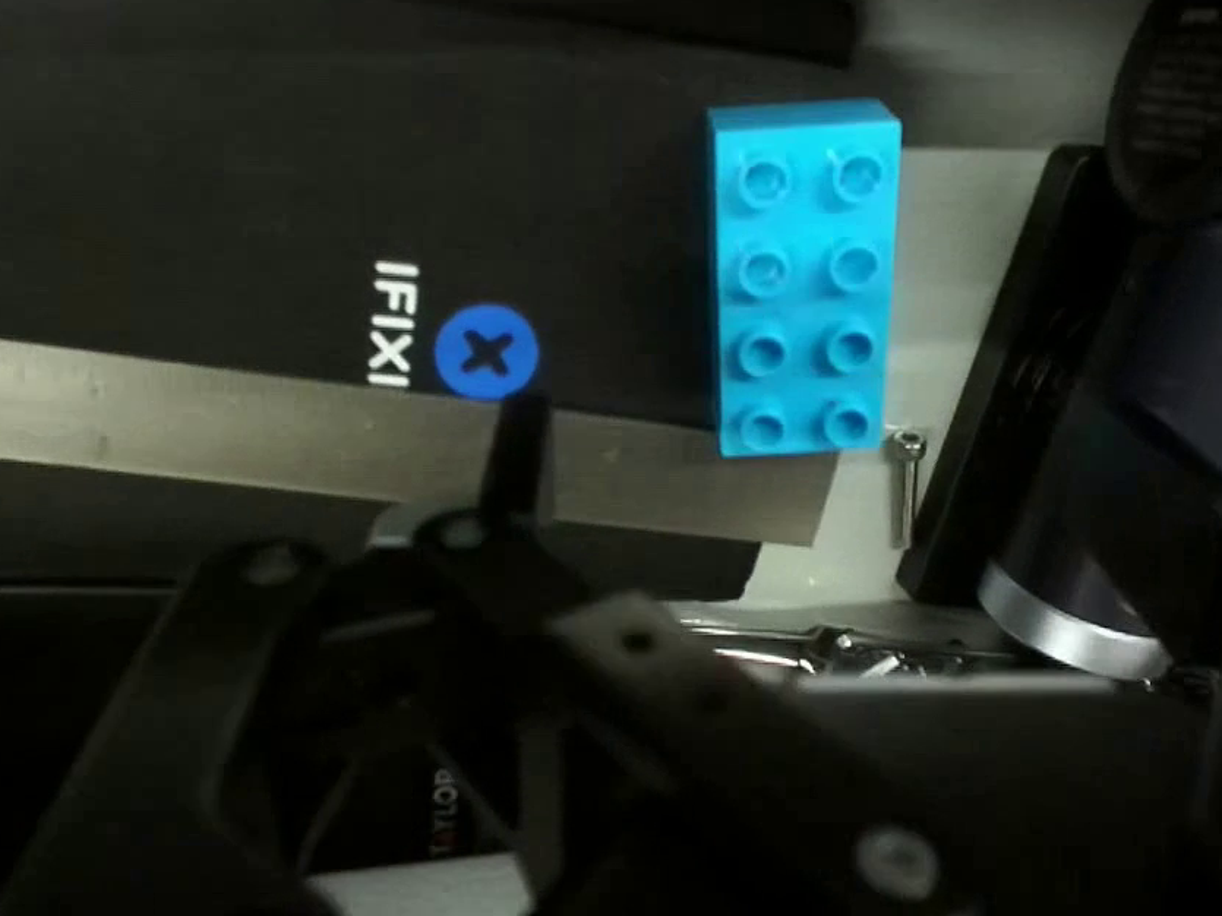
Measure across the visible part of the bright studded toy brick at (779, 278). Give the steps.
Physical size ~ 3.3 cm
Edge pixels: (715, 280), (893, 276)
Apparent size = sqrt((893 - 715)**2 + (280 - 276)**2) = 178 px
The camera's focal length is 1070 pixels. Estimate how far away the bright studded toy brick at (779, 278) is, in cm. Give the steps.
Depth = focal length * physical size / apparent size = 1070 * 3.3 / 178 = 19.8 cm
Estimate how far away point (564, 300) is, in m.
0.212
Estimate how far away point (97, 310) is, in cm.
19.6
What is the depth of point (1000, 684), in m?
0.098
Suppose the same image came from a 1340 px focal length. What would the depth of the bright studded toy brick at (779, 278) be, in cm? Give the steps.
Depth = focal length * physical size / apparent size = 1340 * 3.3 / 178 = 24.8 cm
